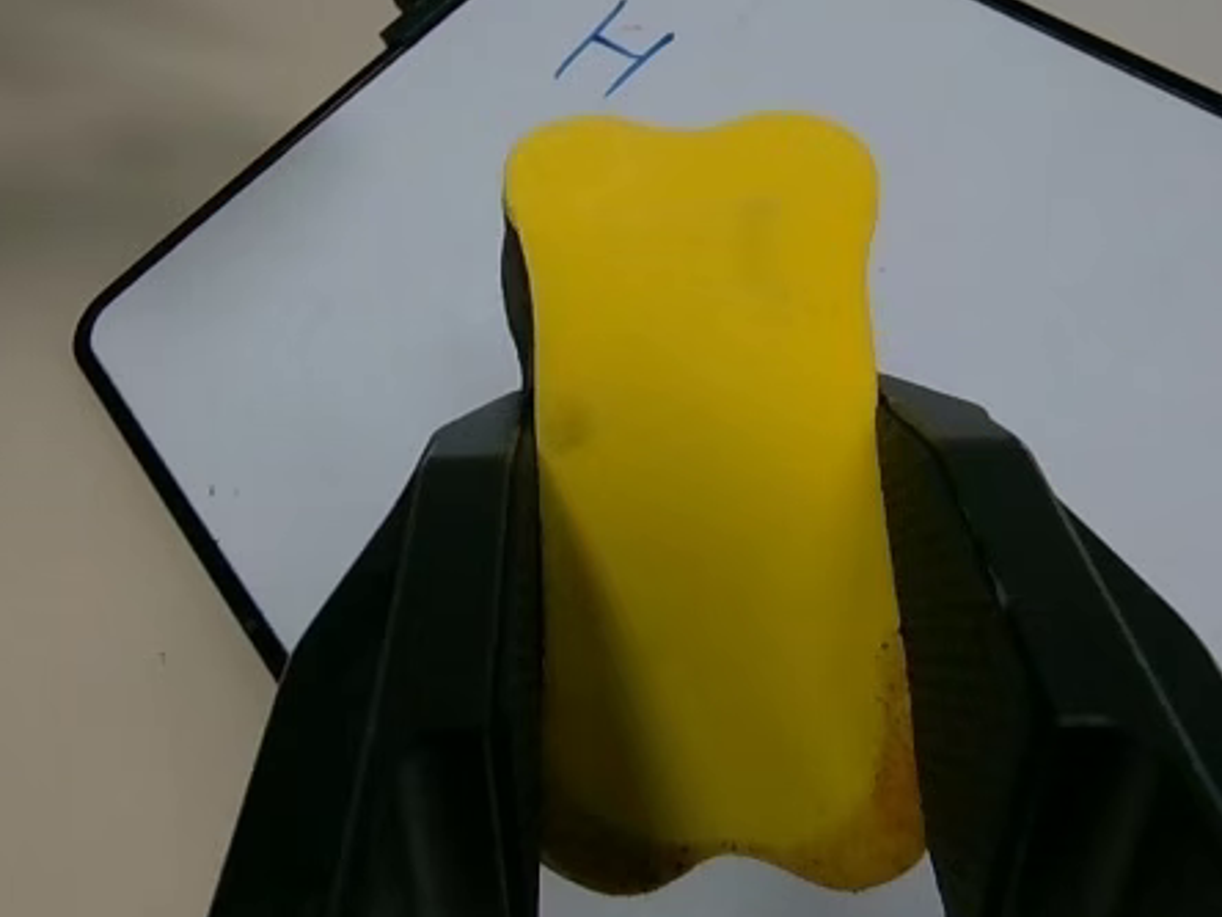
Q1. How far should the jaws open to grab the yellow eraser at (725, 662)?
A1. Around 28 mm across.

